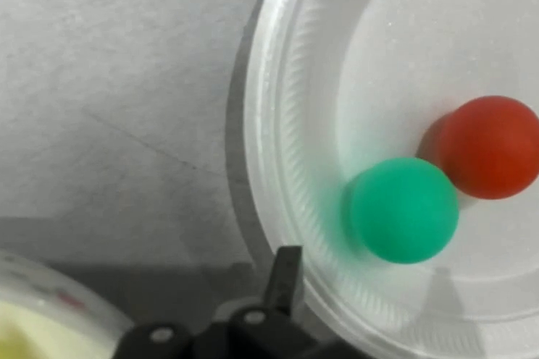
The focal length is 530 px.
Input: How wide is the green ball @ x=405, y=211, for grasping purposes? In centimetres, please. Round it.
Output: 5cm.
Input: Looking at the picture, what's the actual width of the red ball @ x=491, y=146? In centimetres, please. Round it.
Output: 4cm.
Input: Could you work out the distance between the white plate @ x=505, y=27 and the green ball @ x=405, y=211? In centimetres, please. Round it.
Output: 9cm.
